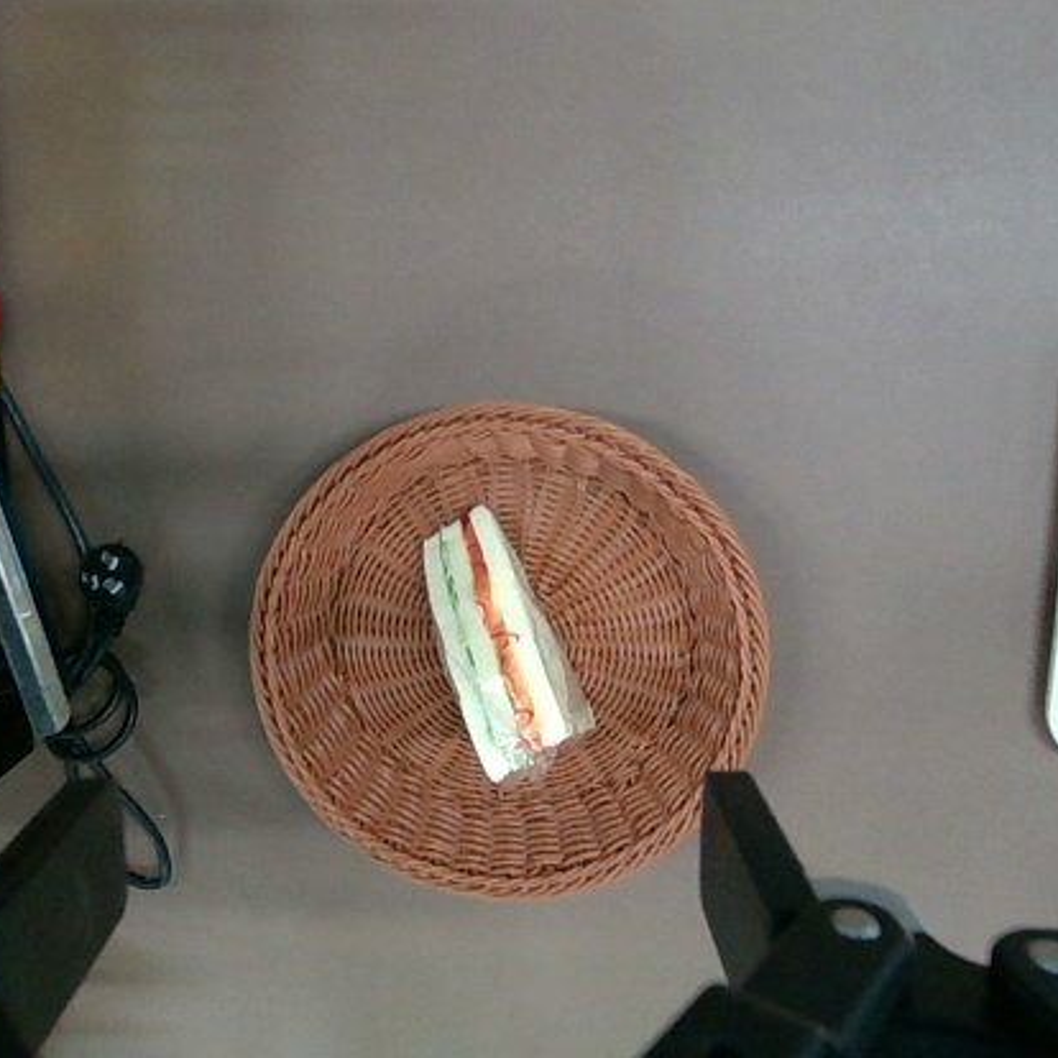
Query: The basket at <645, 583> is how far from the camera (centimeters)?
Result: 58.5 cm
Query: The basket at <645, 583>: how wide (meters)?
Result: 0.289 m
